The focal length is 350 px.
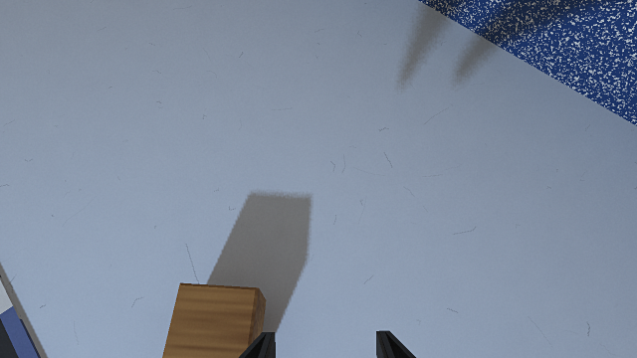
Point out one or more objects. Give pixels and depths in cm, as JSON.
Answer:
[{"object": "cube", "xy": [214, 321], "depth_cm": 16.6}]

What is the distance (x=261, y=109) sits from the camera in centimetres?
27.8

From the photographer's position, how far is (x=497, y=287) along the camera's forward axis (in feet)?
0.711

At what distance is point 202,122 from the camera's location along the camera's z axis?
0.270 m

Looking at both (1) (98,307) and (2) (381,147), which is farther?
(2) (381,147)

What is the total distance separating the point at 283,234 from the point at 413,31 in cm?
22.9

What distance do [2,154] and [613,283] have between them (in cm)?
42.2

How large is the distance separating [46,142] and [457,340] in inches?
12.19

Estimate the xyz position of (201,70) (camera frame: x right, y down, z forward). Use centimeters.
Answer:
(-9.9, -9.2, 29.6)

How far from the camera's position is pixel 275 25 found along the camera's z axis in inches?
12.81

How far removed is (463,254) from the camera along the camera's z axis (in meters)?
0.226

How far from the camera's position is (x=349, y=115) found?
277 mm

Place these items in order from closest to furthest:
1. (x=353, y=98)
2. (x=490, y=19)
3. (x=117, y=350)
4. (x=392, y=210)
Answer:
(x=117, y=350) → (x=392, y=210) → (x=353, y=98) → (x=490, y=19)

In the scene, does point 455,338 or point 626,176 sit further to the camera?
point 626,176

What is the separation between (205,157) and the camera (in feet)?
0.838

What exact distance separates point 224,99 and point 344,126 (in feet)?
0.325

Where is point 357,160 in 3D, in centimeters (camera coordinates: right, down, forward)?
(2.9, -1.4, 25.8)

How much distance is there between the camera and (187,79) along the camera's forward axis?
0.291 m
